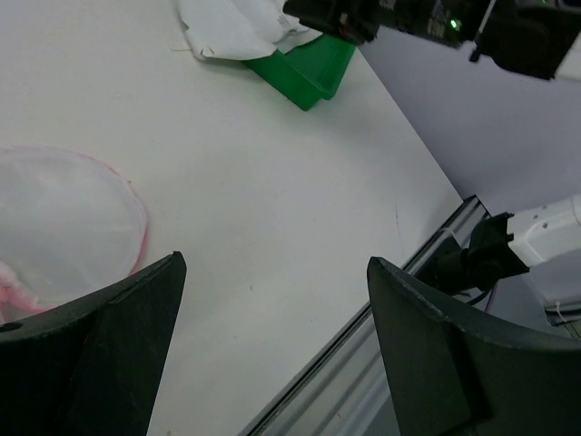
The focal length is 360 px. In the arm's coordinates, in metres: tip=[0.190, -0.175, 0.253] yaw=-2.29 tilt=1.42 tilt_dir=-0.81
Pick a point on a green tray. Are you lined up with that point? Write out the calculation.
Green tray: at (293, 72)
Spot straight below the gripper: (148, 345)
Error right in the picture ≈ 0.115 m
Error up in the picture ≈ 0.395 m
Picture right, in the arm's axes = (cos(yaw), sin(yaw)) = (cos(-2.29), sin(-2.29)) = (-0.659, -0.752)
Picture up, in the arm's axes = (-sin(yaw), cos(yaw)) = (0.752, -0.659)
Move = error right × picture right + error up × picture up = 0.115 × (-0.659, -0.752) + 0.395 × (0.752, -0.659) = (0.221, -0.347) m
New position = tip + move = (0.190, -0.175) + (0.221, -0.347) = (0.411, -0.522) m
Distance to move = √(0.221² + (-0.347)²) = 0.411 m
Lined up (within 0.02 m)? 0.411 ≥ 0.02, so no
